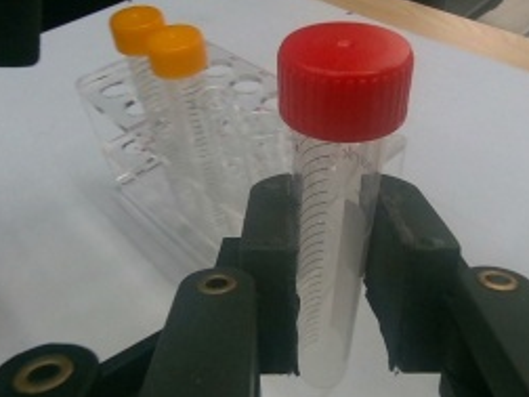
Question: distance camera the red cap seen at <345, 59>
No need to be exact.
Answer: 0.06m

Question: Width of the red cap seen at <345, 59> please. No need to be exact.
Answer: 0.02m

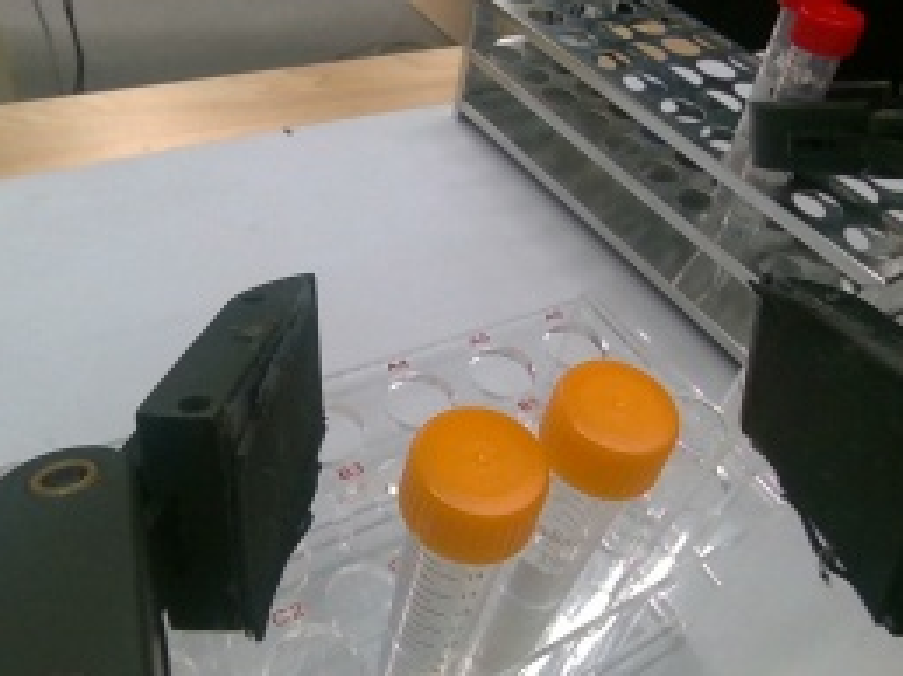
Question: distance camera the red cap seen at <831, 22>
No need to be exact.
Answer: 0.25m

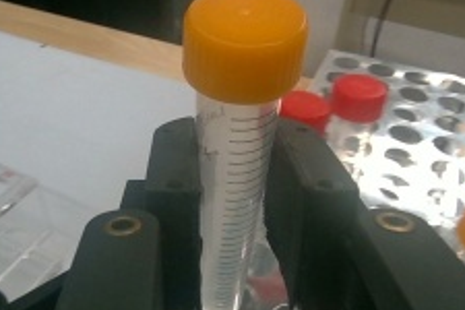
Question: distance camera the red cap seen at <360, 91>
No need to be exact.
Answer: 0.17m

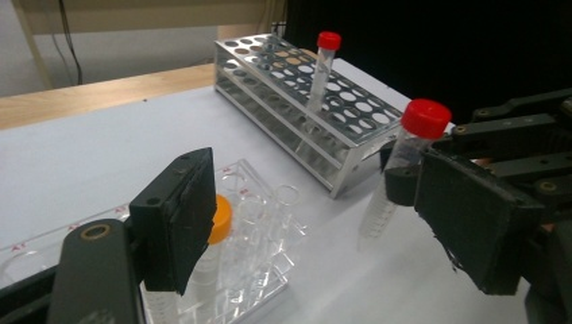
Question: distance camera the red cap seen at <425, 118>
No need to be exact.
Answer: 0.14m

